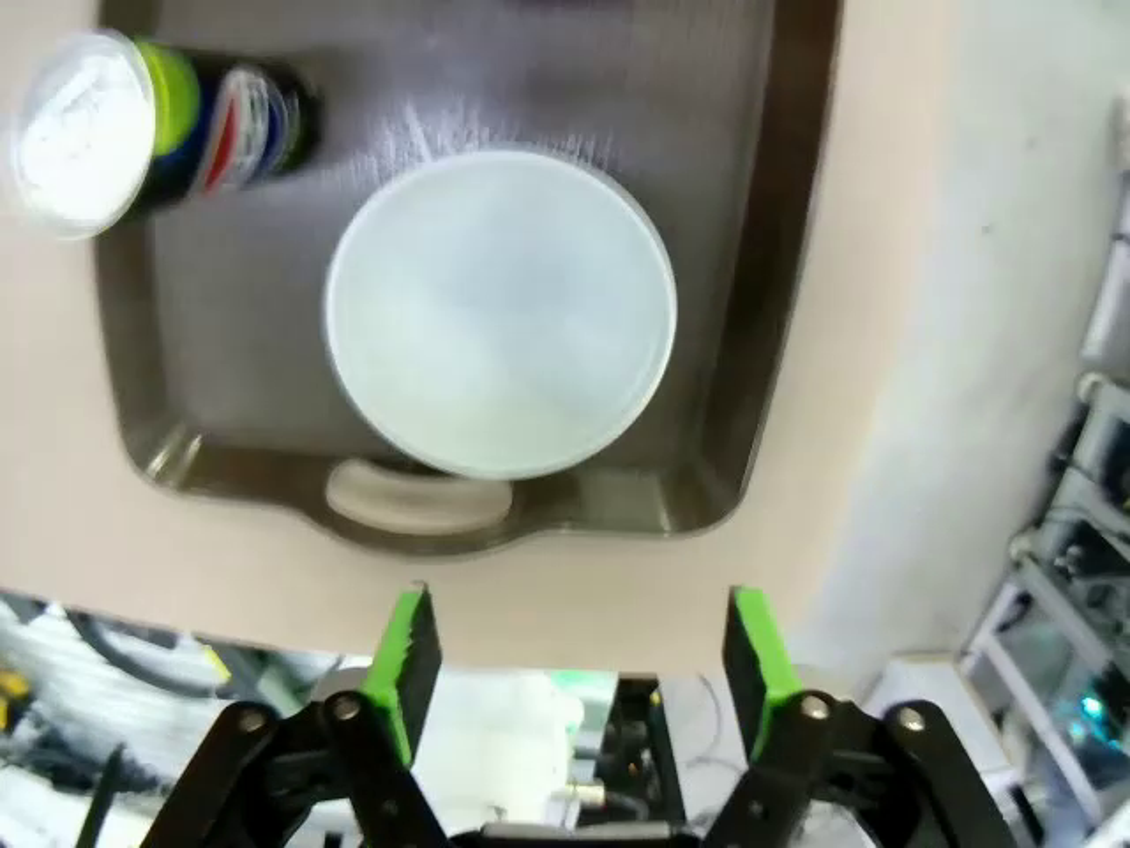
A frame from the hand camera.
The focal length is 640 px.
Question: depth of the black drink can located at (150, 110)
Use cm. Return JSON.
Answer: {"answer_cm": 10.5}

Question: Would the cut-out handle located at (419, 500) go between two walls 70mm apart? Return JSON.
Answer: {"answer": true}

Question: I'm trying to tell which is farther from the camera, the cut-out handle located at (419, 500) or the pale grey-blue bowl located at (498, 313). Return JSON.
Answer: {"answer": "cut-out handle"}

